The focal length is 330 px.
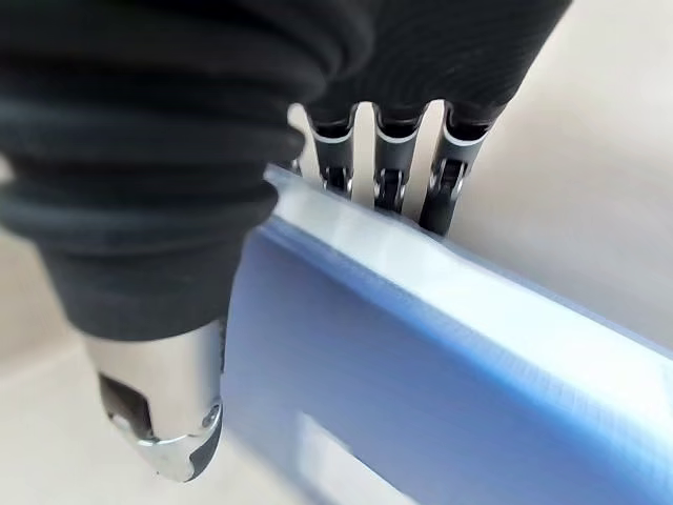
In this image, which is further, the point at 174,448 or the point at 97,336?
the point at 174,448

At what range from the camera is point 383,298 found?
9.8cm

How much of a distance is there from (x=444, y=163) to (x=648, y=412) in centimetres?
10.5

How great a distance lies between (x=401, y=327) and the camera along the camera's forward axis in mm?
111

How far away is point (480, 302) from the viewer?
0.10 metres

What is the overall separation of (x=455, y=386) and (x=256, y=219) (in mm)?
94

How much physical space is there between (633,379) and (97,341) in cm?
15.3

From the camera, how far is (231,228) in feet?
0.22

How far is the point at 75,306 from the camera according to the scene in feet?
0.22

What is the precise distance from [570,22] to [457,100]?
0.10 m

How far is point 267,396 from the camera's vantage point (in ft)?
0.64

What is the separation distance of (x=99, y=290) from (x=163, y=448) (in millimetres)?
56

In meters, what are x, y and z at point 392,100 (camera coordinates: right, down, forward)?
(0.020, -0.048, 0.093)

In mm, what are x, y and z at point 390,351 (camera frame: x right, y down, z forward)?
(26, 31, 124)

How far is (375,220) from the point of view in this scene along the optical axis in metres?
0.11

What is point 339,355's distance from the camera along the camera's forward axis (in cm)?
14.2

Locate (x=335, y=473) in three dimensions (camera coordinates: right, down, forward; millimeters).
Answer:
(8, 107, 174)

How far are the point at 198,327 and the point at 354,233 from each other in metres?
0.05

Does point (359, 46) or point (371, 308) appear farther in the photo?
point (371, 308)

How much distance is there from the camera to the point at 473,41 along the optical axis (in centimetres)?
7.5

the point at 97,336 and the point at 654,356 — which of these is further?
the point at 654,356
